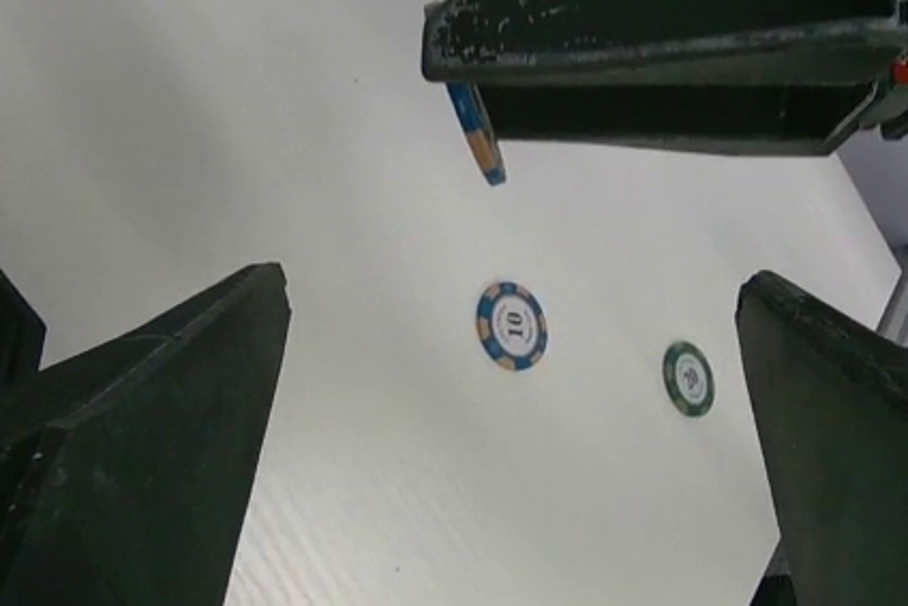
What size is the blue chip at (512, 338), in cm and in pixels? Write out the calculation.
Actual span ~ 4.0 cm
Opposite edges: (512, 283), (512, 371)
Span in pixels = 371 - 283 = 88 px
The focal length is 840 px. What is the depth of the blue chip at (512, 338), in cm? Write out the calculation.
Distance from the camera = focal length * actual span / span in pixels = 840 * 4.0 / 88 = 38.2 cm
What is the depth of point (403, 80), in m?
0.385
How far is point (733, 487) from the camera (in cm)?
44.6
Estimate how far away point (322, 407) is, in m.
0.303
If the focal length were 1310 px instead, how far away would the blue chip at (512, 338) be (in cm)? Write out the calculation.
Distance from the camera = focal length * actual span / span in pixels = 1310 * 4.0 / 88 = 59.5 cm
